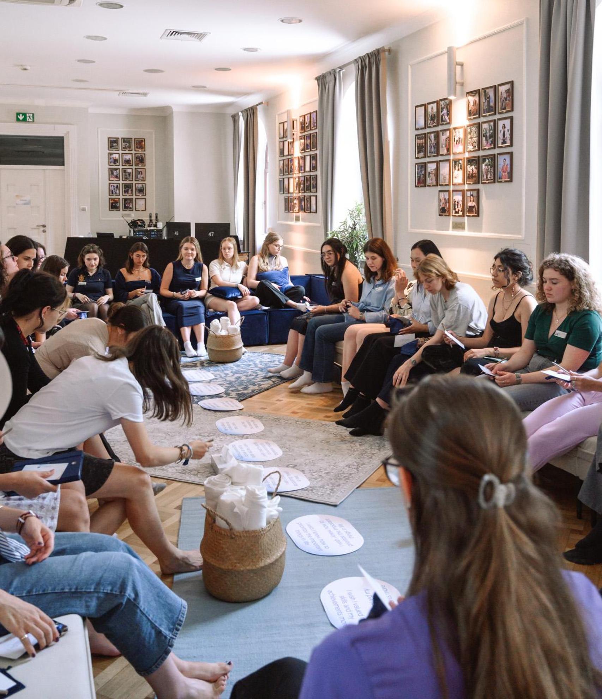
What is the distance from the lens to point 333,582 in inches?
113

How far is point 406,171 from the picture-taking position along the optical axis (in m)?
7.46

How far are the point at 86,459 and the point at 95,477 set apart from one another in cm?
9

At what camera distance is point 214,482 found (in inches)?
112

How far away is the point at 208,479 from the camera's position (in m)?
2.84

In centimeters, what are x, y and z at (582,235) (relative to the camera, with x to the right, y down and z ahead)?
(203, -82, 501)

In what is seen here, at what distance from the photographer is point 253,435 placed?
16.0ft

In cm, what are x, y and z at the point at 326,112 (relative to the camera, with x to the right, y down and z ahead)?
(33, -304, 894)

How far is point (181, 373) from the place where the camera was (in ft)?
9.36

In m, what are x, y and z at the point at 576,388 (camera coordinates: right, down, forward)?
(1.34, 0.19, 3.38)

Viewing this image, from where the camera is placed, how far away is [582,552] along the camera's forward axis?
300cm

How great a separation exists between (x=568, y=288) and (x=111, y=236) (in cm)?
1015

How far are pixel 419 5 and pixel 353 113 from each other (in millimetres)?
2509

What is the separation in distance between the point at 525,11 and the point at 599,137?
132cm

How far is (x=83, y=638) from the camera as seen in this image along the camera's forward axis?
170cm

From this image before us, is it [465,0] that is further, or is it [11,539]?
[465,0]

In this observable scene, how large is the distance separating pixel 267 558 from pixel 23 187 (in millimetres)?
12469

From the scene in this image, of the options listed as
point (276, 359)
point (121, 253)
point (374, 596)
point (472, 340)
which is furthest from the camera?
point (121, 253)

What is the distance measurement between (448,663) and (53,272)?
19.4ft

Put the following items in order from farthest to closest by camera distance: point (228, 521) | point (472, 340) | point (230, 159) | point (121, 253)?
1. point (230, 159)
2. point (121, 253)
3. point (472, 340)
4. point (228, 521)

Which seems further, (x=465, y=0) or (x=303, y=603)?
(x=465, y=0)

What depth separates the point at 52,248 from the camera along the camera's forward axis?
13.7 meters

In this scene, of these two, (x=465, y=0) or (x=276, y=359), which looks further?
(x=276, y=359)
